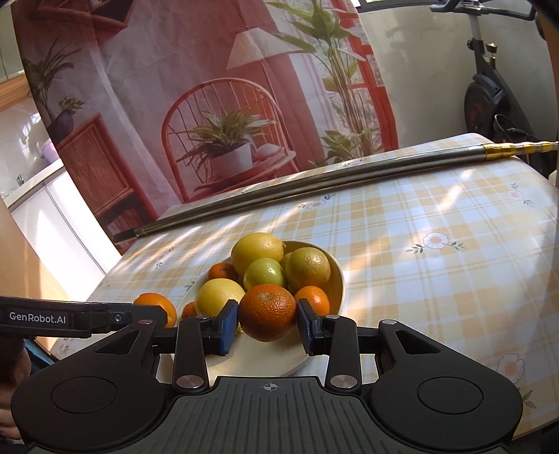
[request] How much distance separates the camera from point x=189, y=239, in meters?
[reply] 0.519
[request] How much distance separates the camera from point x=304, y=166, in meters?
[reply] 0.933
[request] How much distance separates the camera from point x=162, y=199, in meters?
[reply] 0.822
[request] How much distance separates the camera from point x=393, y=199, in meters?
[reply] 0.349
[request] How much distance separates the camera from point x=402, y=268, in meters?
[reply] 0.245
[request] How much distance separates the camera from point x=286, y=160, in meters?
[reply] 0.896
